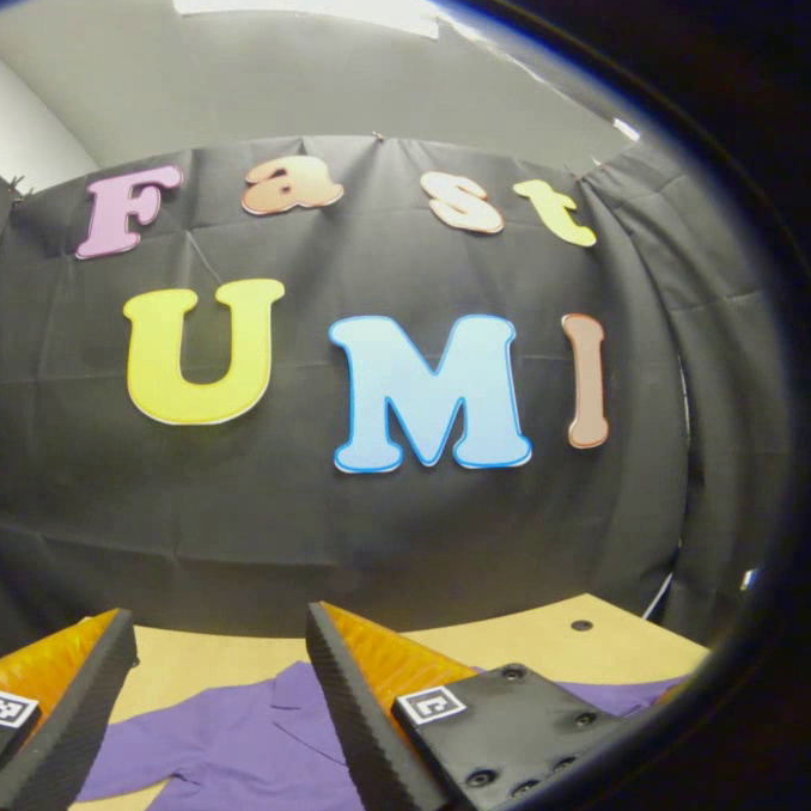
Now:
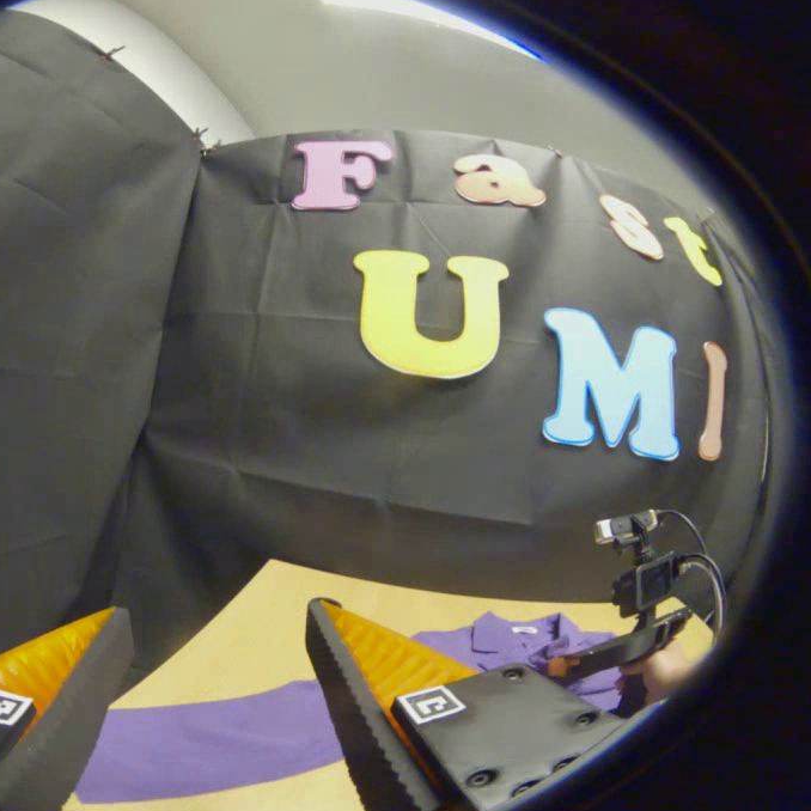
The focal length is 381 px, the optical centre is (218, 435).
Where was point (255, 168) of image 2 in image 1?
[50, 218]
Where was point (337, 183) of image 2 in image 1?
[121, 222]
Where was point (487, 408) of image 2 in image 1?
[272, 445]
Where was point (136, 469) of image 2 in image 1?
out of view
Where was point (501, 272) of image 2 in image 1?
[276, 291]
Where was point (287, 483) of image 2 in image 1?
[83, 547]
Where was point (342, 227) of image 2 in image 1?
[119, 272]
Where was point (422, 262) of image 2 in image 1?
[190, 297]
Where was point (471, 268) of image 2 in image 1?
[241, 294]
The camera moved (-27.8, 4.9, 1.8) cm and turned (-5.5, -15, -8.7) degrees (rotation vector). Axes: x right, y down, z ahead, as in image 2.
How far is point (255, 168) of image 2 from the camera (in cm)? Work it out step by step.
Match in image 1: (50, 218)
Lens distortion: too large to triangulate
Estimated depth: about 97.7 cm
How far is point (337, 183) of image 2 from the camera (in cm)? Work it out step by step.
Match in image 1: (121, 222)
Lens distortion: too large to triangulate
Estimated depth: about 84.9 cm
